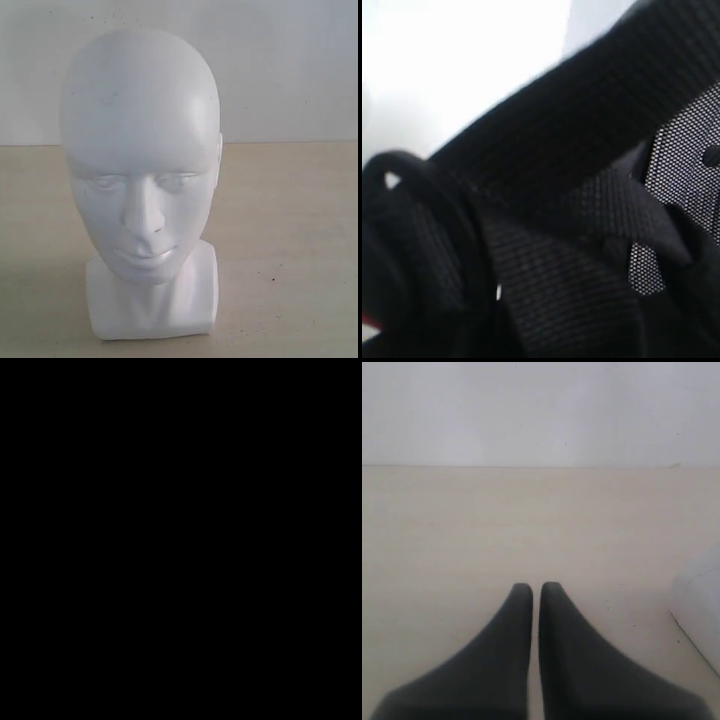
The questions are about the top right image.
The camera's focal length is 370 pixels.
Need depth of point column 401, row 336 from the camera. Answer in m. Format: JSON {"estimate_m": 0.066}
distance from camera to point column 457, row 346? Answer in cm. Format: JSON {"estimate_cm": 6.3}
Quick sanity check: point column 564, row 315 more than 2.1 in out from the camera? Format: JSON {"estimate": true}
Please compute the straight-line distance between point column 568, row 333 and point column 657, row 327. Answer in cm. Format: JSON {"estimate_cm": 1.7}
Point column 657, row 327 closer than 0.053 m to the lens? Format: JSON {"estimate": false}
